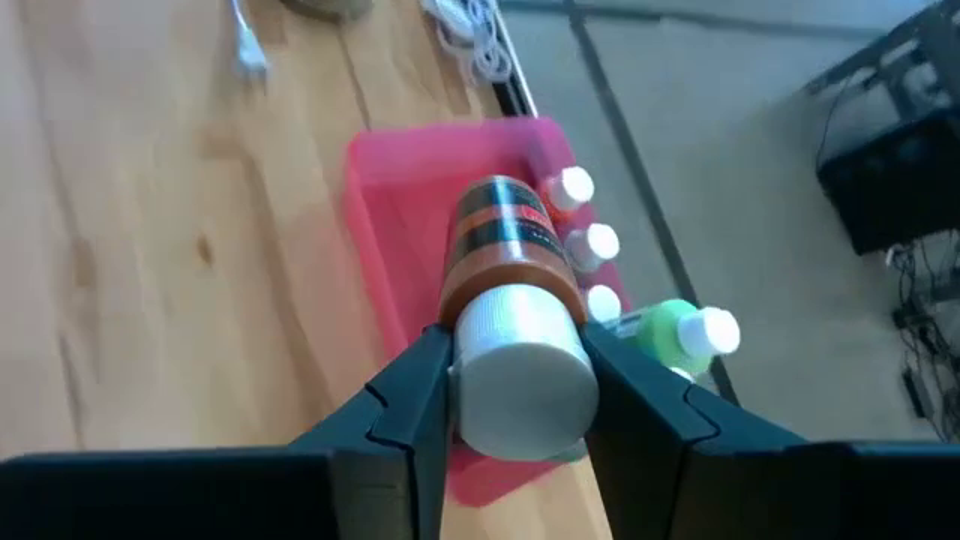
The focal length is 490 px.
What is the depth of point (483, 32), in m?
0.450
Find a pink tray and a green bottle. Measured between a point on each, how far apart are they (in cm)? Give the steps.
Pink tray: pixel (411, 165), depth ≈ 39.2 cm
Green bottle: pixel (684, 332), depth ≈ 28.7 cm
Offset across the image ≈ 21.2 cm
Depth offset = 39.2 - 28.7 = 10.5 cm
Distance = sqrt(offset across the image^2 + depth offset^2) = sqrt(21.2^2 + 10.5^2) = 23.7 cm
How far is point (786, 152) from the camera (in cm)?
222.7
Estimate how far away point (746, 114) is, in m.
2.192
